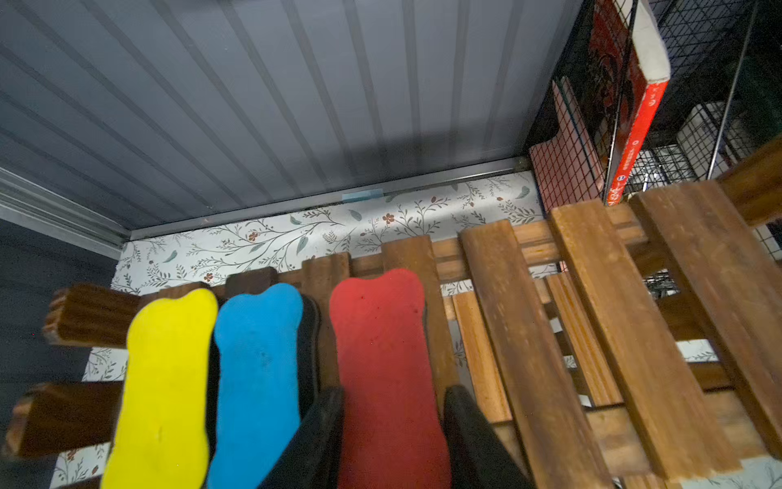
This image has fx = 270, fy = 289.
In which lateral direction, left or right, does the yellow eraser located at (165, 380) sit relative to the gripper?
Left
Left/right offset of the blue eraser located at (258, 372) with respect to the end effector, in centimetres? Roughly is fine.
5 centimetres left
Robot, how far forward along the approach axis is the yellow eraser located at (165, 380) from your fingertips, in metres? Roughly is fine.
0.01 metres
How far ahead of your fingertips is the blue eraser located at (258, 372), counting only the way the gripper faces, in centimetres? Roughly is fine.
1 centimetre
